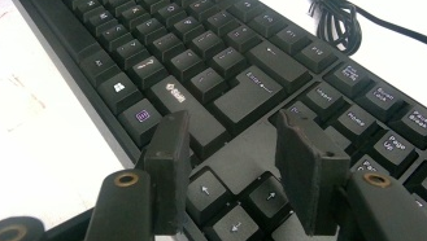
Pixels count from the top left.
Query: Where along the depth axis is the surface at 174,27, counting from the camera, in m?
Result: 0.173 m.
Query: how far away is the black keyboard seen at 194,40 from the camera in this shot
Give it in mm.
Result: 164 mm.
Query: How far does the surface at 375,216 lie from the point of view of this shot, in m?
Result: 0.056 m.
